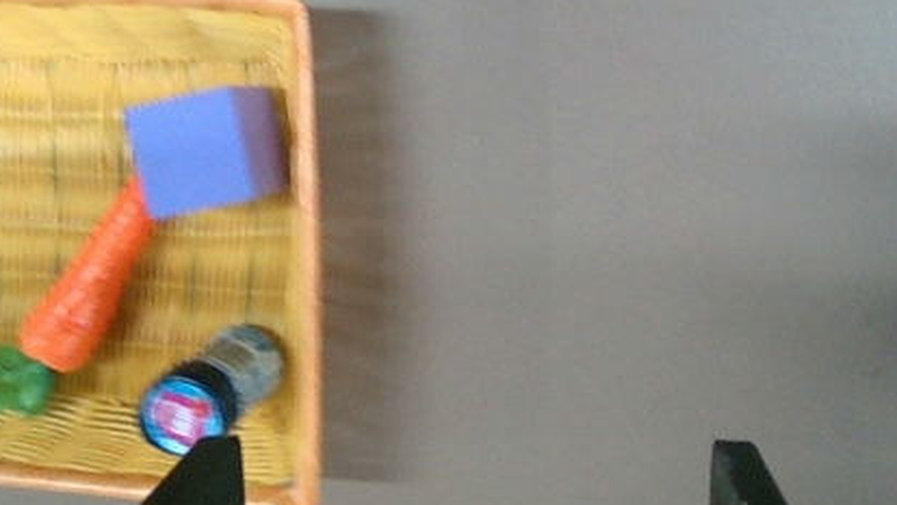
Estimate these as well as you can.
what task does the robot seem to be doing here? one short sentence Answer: It looks like a pick-and-place task with items in a basket, though the gripper is empty in this frame.
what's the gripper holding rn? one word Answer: Nothing
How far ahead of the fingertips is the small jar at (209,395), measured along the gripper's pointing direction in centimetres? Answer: 25.8
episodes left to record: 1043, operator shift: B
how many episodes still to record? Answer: 1043 episodes
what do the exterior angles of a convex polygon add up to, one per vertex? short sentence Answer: They always add up to 360 degrees.
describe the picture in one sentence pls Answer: A blurry view from above shows a yellow woven basket with a toy carrot, a bluish-purple block and a small dark-lidded jar, next to an empty grey surface, with two dark gripper tips at the bottom edge.
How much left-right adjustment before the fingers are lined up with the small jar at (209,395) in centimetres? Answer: left 15.4
